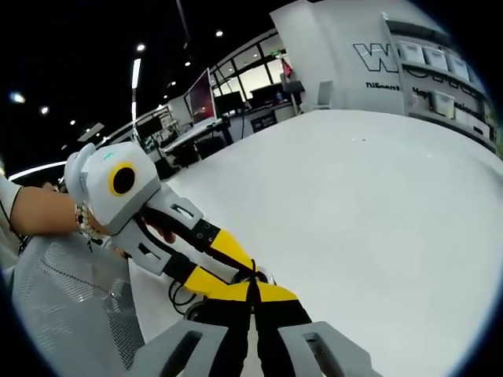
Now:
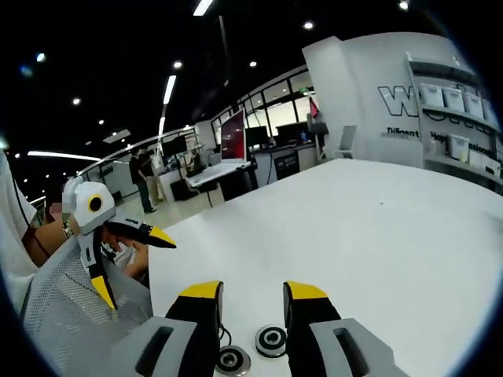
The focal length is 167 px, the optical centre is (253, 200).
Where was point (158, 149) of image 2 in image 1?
[134, 135]
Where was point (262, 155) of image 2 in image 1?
[238, 118]
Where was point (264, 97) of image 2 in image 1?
[235, 65]
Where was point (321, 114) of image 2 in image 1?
[295, 73]
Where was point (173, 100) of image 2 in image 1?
[141, 83]
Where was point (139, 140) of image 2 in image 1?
[114, 130]
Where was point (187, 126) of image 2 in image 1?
[160, 105]
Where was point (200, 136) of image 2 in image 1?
[174, 112]
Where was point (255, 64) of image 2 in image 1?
[222, 33]
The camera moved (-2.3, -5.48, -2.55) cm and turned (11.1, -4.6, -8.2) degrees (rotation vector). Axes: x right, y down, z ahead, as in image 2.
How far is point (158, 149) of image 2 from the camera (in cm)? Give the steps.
In image 1: (134, 135)
Lens distortion: too large to triangulate
Depth: about 443.7 cm
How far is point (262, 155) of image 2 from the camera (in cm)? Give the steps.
In image 1: (238, 118)
Lens distortion: too large to triangulate
Depth: about 210.0 cm
